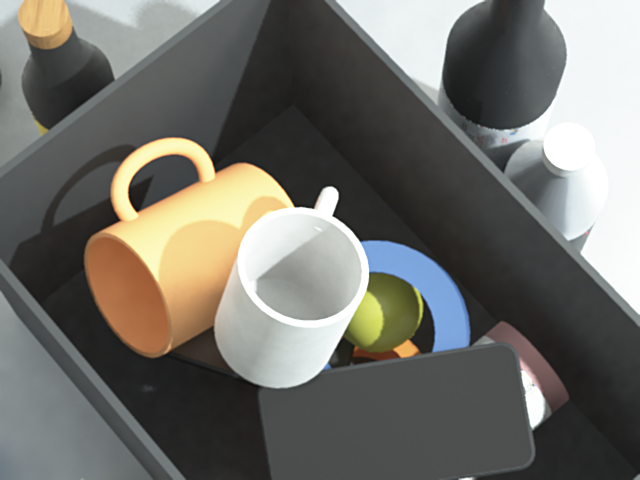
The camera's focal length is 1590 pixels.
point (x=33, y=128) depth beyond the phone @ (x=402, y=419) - 220 mm
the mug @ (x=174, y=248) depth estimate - 946 mm
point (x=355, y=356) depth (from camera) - 1120 mm
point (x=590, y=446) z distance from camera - 1099 mm
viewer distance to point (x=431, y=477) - 957 mm
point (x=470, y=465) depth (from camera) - 956 mm
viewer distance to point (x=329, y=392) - 967 mm
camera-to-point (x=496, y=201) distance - 958 mm
